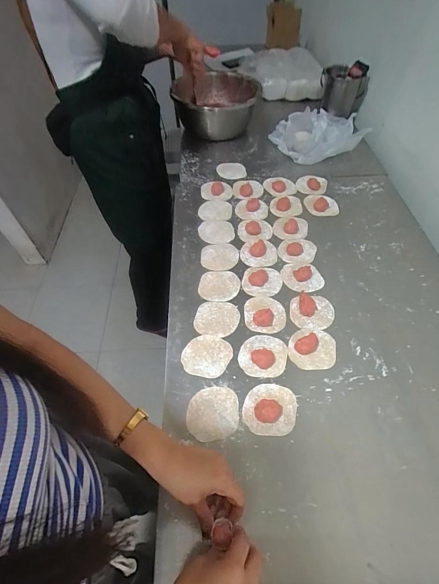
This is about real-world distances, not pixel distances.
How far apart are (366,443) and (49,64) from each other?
1.171 meters

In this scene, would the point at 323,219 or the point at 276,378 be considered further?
the point at 323,219

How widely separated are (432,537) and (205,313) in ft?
1.532

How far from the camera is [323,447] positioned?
46.3 centimetres

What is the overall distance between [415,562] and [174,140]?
1.440 m

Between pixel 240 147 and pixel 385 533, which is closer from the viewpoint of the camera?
pixel 385 533

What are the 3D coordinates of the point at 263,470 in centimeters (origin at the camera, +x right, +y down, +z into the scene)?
(6.5, 26.3, 44.5)

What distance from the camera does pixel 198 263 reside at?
69.1 cm

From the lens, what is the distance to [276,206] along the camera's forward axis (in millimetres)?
802

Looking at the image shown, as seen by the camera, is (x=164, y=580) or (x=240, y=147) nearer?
(x=164, y=580)

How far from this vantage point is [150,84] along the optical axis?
103.8cm

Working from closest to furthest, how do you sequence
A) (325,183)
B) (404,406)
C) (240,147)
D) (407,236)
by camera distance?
(404,406) → (407,236) → (325,183) → (240,147)

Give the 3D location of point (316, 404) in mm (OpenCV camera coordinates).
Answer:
(160, 186, 498)

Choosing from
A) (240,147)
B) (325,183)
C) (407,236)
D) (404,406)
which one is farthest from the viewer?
(240,147)

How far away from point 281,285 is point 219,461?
370mm

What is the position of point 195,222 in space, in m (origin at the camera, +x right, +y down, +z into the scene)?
(-0.060, -0.178, 0.773)

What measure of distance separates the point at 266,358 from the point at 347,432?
0.167 metres

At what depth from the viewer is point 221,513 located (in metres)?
0.396

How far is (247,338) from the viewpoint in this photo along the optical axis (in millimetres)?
571

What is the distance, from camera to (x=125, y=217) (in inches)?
43.57

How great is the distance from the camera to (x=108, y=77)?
0.882 m

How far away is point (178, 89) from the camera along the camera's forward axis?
1.108 metres

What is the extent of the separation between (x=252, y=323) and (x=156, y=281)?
2.391ft
